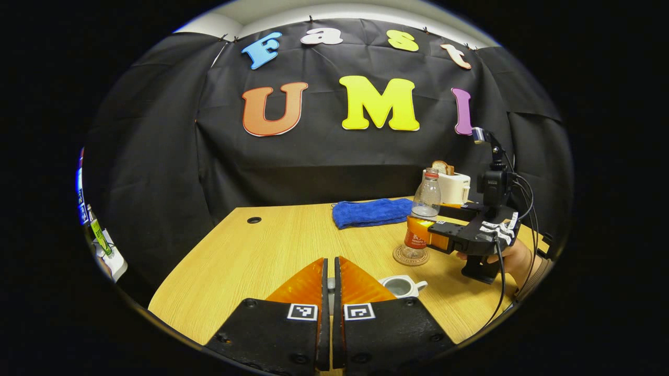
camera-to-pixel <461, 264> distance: 10.5 inches
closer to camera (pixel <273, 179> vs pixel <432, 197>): Pixel <432, 197>
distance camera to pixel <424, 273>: 10.6 inches
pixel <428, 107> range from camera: 22.9 inches
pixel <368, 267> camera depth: 12.4 inches
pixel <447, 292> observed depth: 7.9 inches
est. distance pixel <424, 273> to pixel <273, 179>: 25.5 inches
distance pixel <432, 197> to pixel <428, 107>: 23.4 inches
